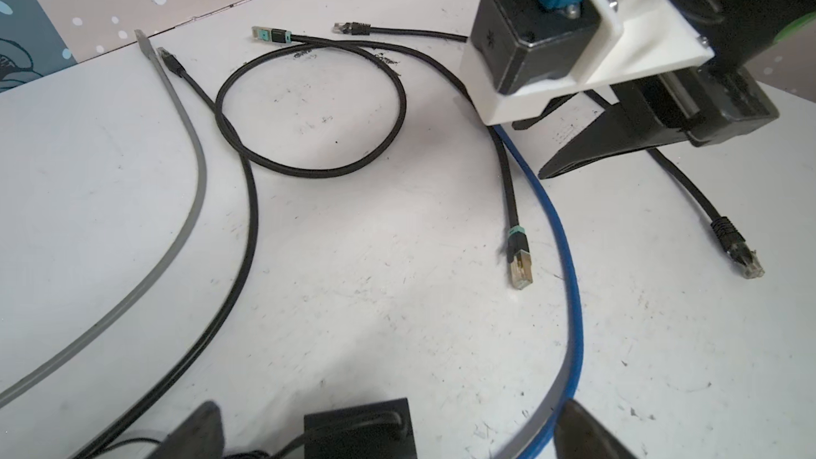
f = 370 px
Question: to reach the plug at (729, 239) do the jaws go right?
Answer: Yes

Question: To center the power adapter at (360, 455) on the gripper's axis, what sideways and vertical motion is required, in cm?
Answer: 0.9 cm left, then 7.4 cm down

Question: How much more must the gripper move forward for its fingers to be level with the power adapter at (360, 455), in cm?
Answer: 3.6 cm

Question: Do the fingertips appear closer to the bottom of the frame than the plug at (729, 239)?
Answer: Yes

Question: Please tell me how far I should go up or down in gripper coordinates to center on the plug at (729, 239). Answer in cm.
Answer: 5.5 cm down

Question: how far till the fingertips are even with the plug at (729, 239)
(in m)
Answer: 0.164 m

